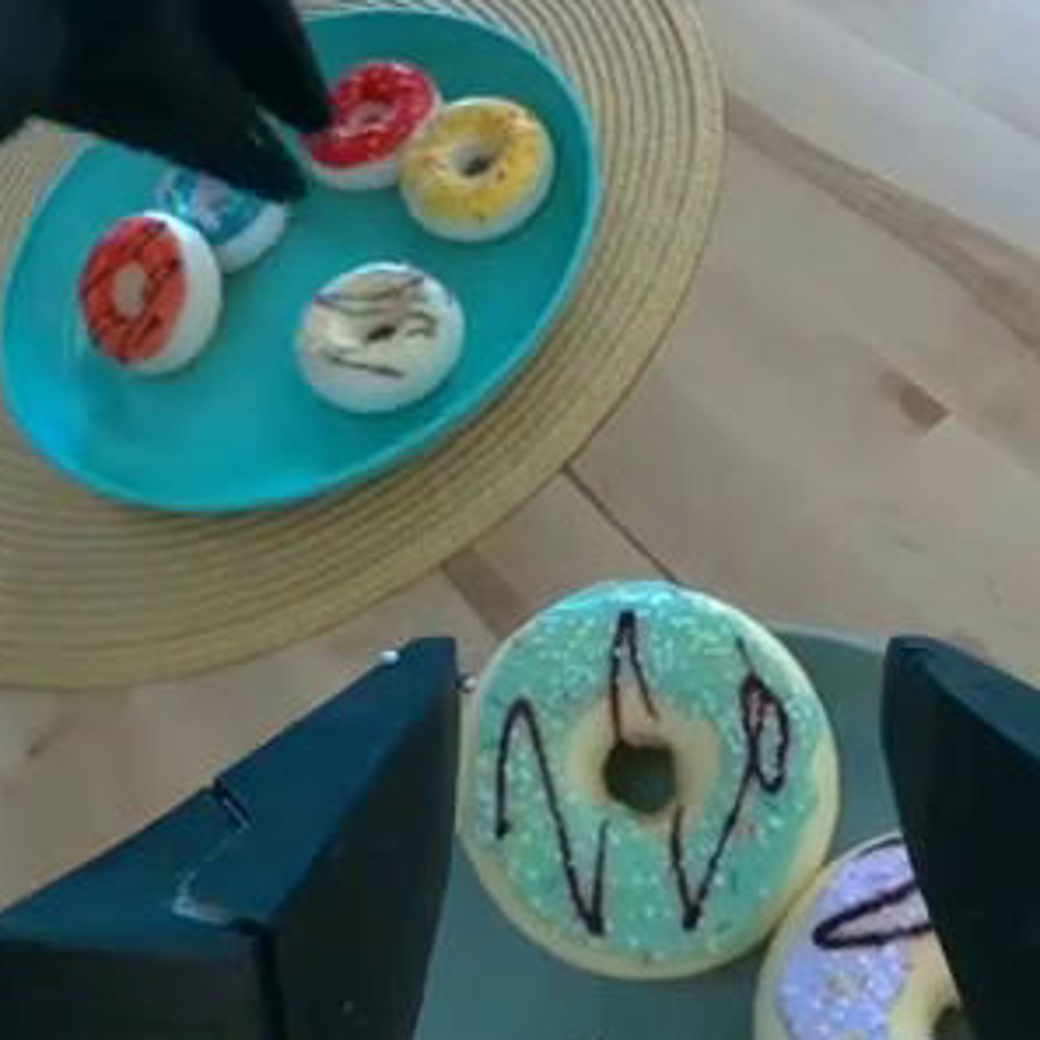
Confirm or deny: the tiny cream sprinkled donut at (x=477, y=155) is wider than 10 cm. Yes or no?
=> no
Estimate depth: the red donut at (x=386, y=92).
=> 38.0 cm
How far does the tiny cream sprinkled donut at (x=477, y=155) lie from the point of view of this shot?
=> 35.9 cm
